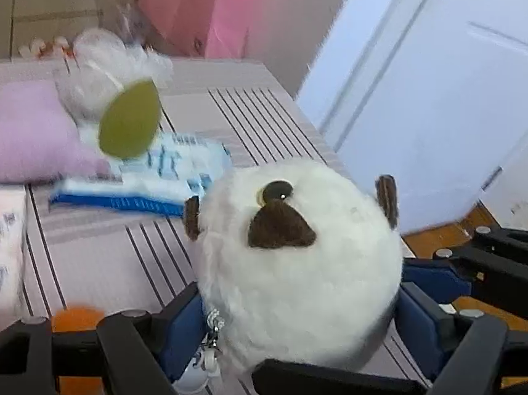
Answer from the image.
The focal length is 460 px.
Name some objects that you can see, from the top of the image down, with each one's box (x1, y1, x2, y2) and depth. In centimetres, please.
- white plastic bag: [57, 28, 173, 121], 29.7 cm
- green plastic leaf: [99, 79, 161, 159], 28.9 cm
- blue white wipes packet: [50, 124, 232, 217], 31.0 cm

